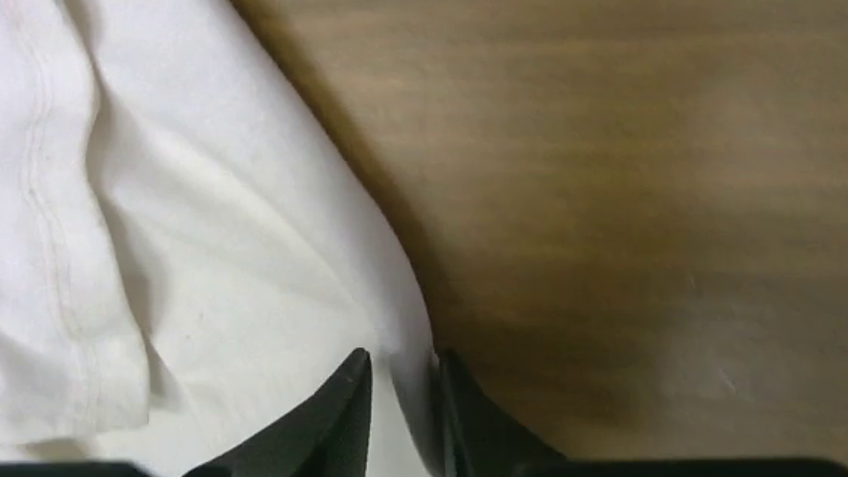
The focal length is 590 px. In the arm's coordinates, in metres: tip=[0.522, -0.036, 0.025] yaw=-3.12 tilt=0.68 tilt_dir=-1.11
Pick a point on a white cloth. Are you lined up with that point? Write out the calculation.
White cloth: pixel (167, 259)
Where the gripper would land, going straight down: (402, 362)
Error right in the picture ~ -0.071 m
Error up in the picture ~ 0.022 m
Picture right, in the arm's axes = (cos(yaw), sin(yaw)) = (cos(-3.12), sin(-3.12)) = (-1.000, -0.022)
Picture up, in the arm's axes = (-sin(yaw), cos(yaw)) = (0.022, -1.000)
Move = error right * picture right + error up * picture up = -0.071 * (-1.000, -0.022) + 0.022 * (0.022, -1.000) = (0.071, -0.020) m
Target = tip + move = (0.522, -0.036) + (0.071, -0.020) = (0.593, -0.056) m
Length of the move = sqrt(0.071**2 + (-0.020)**2) = 0.074 m
Lined up (within 0.02 m)? 0.074 >= 0.02, so no
